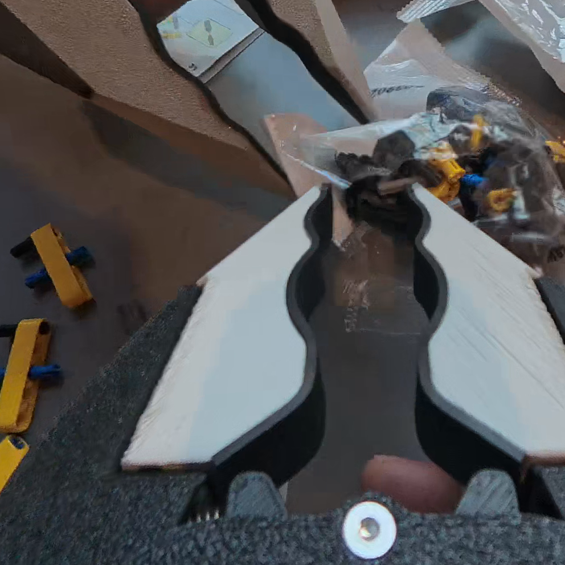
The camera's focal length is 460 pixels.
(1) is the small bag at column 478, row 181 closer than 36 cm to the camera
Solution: yes
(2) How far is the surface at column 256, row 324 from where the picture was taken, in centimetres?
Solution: 8.8 cm
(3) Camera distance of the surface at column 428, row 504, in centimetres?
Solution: 13.2 cm
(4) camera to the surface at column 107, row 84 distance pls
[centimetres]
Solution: 13.3 cm
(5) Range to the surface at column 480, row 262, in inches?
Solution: 3.7 in
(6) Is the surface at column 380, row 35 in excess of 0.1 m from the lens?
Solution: yes
